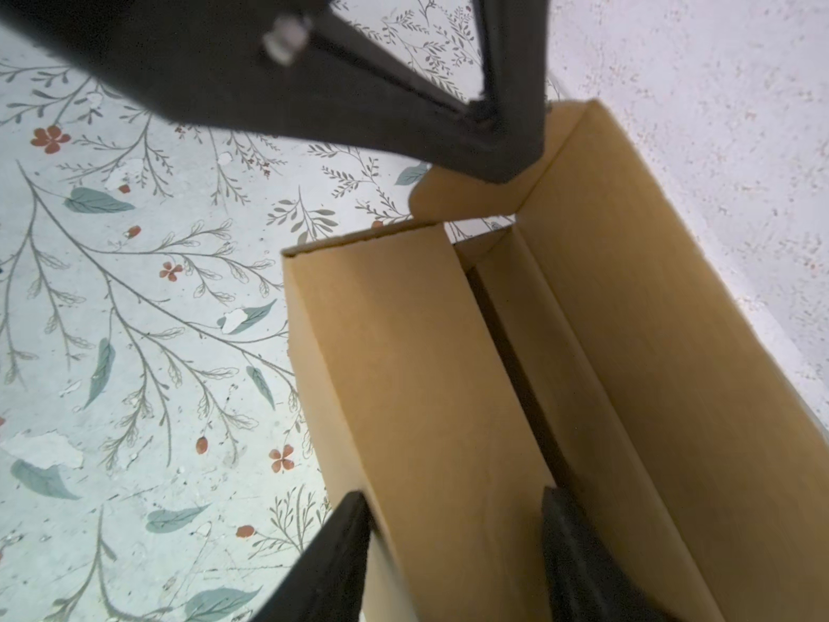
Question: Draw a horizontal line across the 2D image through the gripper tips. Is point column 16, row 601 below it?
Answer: Yes.

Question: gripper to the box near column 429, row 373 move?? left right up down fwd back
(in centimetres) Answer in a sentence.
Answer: That's 0.8 centimeters to the left, 2.9 centimeters up and 1.9 centimeters forward.

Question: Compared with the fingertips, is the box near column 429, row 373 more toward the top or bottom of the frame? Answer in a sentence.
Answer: The box near column 429, row 373 is closer to the top edge than the fingertips.

